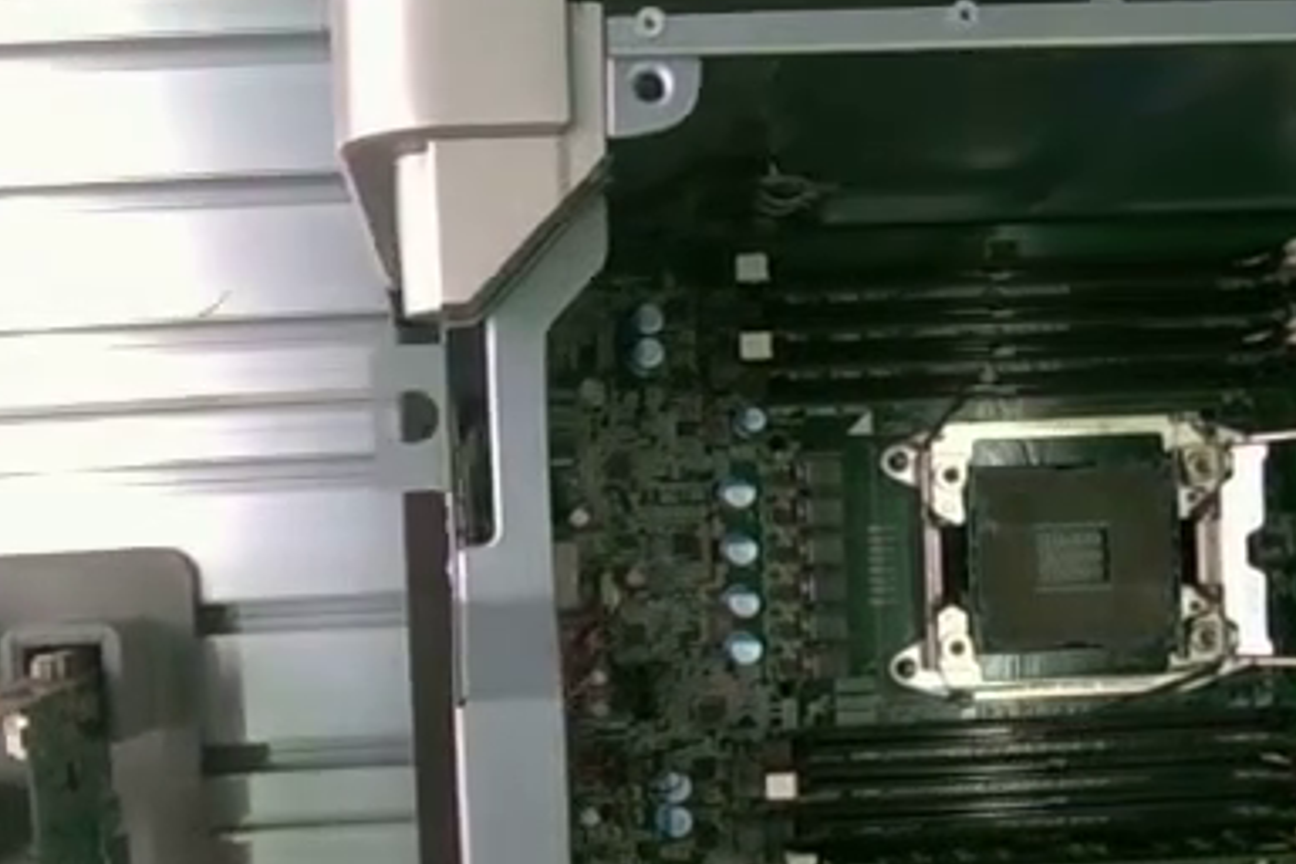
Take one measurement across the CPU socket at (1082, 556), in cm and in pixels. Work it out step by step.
Physical size ≈ 8.0 cm
Edges: (922, 562), (1216, 552)
Apparent size = √((1216 − 922)² + (562 − 552)²) = 294 px
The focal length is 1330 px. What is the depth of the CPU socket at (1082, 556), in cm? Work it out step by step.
Distance from the camera = focal length × physical size / apparent size = 1330 × 8.0 / 294 = 36.2 cm
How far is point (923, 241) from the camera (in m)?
0.351
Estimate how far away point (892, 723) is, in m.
0.360
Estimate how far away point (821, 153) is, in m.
0.281
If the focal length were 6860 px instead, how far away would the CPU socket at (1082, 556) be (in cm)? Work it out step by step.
Distance from the camera = focal length × physical size / apparent size = 6860 × 8.0 / 294 = 186.7 cm
